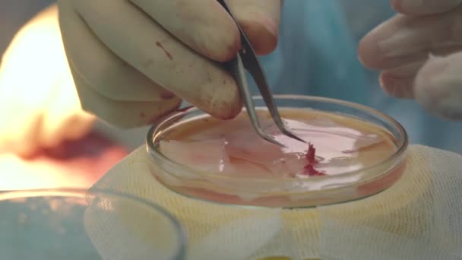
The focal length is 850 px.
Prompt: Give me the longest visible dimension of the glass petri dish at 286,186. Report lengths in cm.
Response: about 9.0 cm

